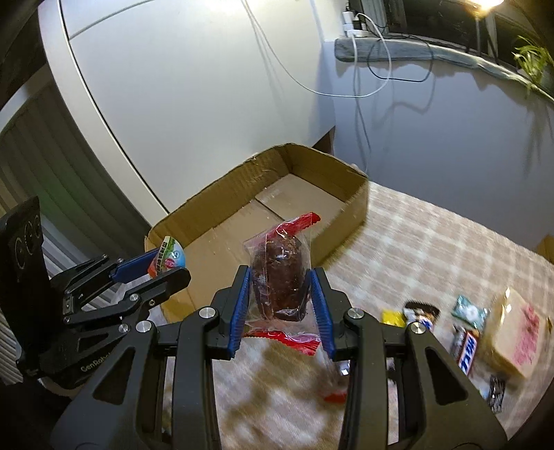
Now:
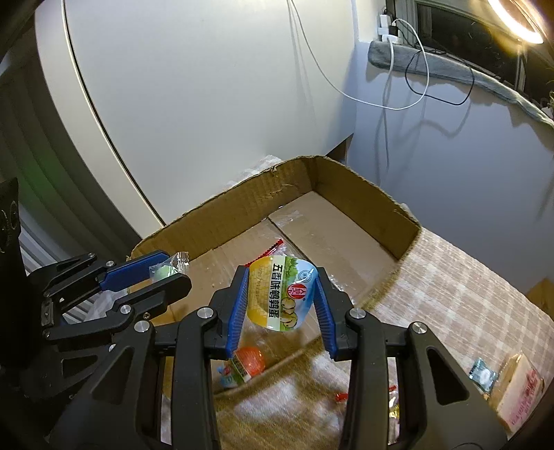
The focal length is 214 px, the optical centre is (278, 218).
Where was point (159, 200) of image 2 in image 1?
[168, 198]
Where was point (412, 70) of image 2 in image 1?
[375, 58]
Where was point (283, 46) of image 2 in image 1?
[254, 60]
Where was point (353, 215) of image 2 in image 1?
[322, 186]
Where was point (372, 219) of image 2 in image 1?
[335, 185]
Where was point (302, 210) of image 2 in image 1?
[281, 189]
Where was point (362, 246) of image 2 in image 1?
[331, 208]
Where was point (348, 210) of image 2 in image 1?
[318, 183]
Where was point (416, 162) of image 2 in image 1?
[396, 142]
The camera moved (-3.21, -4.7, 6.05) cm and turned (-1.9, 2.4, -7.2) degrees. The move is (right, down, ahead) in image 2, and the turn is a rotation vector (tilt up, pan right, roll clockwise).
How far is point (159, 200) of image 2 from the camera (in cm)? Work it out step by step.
Match in image 1: (168, 198)
Lens distortion: too large to triangulate
Estimated depth ≈ 27.5 cm
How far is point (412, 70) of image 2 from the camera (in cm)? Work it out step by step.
Match in image 1: (375, 58)
Lens distortion: too large to triangulate
Estimated depth ≈ 36.3 cm
